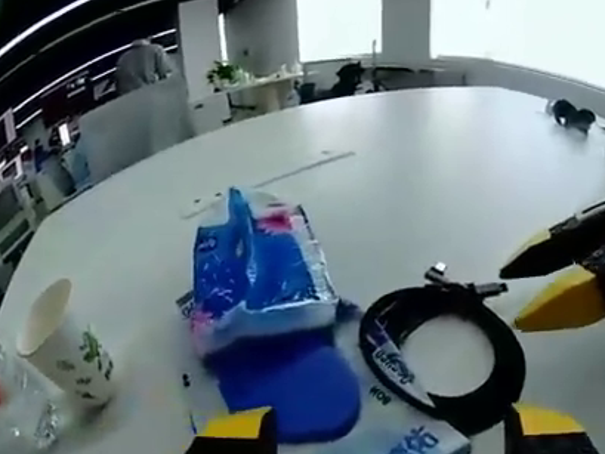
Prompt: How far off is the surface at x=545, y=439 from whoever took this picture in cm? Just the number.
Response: 5.8

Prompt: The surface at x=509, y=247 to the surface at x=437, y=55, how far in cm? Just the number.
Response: 279.7

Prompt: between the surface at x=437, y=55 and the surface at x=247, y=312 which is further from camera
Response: surface at x=437, y=55

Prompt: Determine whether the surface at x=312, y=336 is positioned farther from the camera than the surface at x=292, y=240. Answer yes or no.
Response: No.

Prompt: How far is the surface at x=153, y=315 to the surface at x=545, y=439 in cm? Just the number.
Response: 29.7

